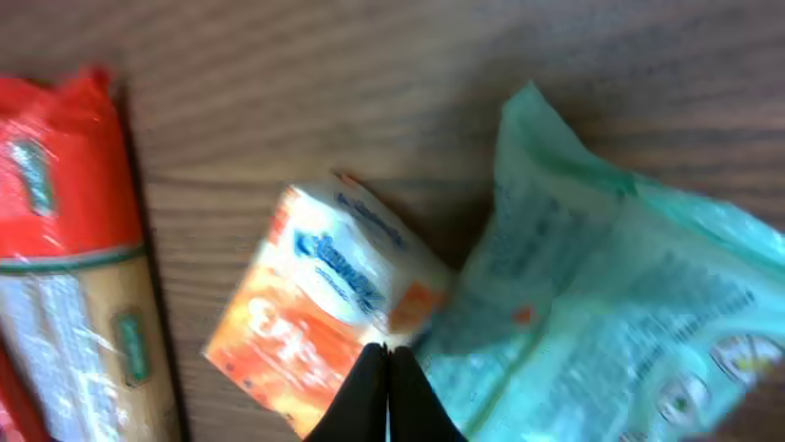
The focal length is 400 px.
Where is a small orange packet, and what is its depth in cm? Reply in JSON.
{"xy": [321, 322], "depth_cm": 11.0}
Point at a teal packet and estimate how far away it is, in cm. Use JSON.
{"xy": [613, 306], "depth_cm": 8.9}
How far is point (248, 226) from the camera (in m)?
0.14
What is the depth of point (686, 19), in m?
0.09
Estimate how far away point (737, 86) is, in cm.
9.2
